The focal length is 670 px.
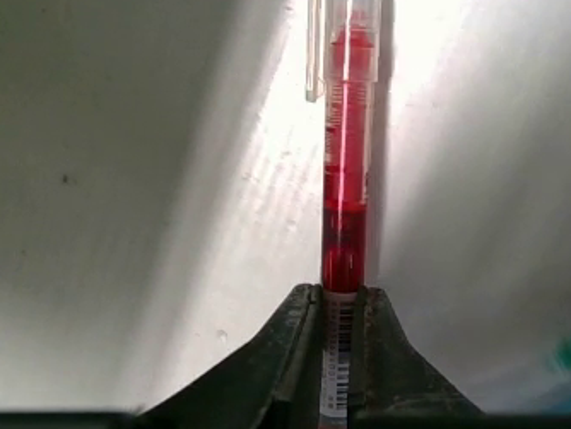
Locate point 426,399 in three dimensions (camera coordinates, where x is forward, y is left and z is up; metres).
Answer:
(0.081, -0.017, -0.023)

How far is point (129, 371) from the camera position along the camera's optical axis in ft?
0.58

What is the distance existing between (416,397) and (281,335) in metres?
0.03

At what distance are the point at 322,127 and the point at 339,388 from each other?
58mm

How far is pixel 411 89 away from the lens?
14.0 centimetres

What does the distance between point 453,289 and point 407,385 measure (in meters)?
0.07

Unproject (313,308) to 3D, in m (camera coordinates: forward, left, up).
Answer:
(0.126, -0.006, -0.018)

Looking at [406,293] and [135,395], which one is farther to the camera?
[135,395]

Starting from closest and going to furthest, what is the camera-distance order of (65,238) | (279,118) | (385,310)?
(385,310) → (279,118) → (65,238)

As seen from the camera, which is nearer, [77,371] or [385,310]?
[385,310]

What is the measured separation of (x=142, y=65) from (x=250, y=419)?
0.10 meters

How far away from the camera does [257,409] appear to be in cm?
8.1

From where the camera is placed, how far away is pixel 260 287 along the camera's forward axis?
162 millimetres

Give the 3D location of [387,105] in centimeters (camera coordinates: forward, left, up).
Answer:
(14.2, -2.2, 2.3)

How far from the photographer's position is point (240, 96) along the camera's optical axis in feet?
0.50

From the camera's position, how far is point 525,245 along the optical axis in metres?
0.14

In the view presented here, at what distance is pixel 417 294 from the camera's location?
5.94 inches

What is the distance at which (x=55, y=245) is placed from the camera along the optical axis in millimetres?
174

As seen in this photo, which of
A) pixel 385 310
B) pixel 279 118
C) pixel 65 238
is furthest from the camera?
pixel 65 238

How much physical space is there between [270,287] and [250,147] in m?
0.03

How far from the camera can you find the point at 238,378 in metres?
0.09

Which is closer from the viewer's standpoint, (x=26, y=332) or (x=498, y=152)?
(x=498, y=152)
